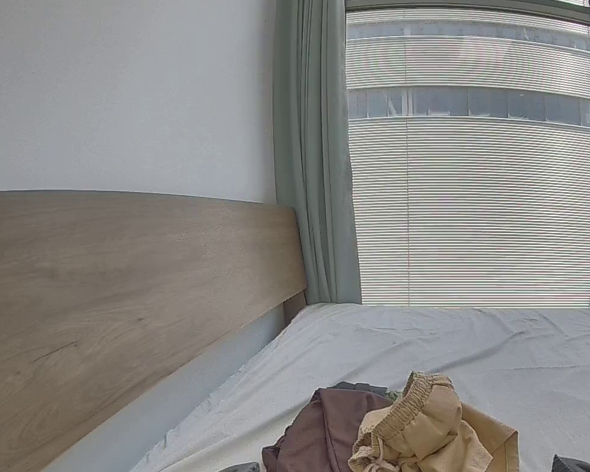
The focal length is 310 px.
How far would I have to move to get from the point at (493, 177) to the point at (533, 34) in a straight line (feet)? No need to be exact. Say it as you would aloud.

three feet

What is the direct line distance between the point at (466, 401) and the point at (530, 105) (feet)? No need to be exact. Say it as you would aloud.

five feet

Could you estimate how far the point at (466, 401) is from the camera (feet)? No need to be exact. Say it as you would aloud.

two feet

Depth of the point at (454, 225) from the viewer (feet)? No need to be exact. Say it as you would aloud.

five feet

